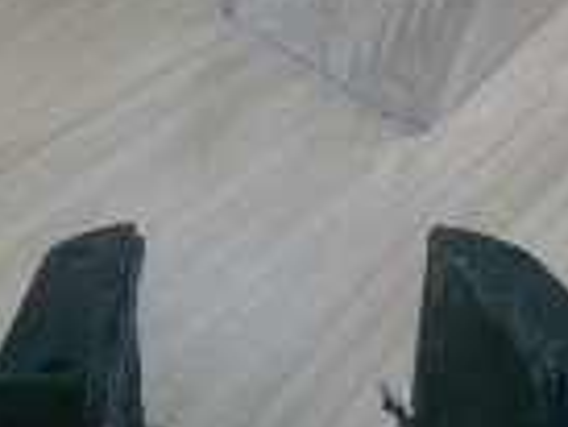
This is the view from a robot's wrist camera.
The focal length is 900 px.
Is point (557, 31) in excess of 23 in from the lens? No.
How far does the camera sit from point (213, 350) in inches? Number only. 8.7
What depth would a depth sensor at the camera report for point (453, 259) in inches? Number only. 4.0
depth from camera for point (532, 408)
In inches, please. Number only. 3.1
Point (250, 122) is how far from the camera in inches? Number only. 10.5
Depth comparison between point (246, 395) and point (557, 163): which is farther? point (557, 163)
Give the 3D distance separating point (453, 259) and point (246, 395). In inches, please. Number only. 4.8
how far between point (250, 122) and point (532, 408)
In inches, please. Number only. 7.7
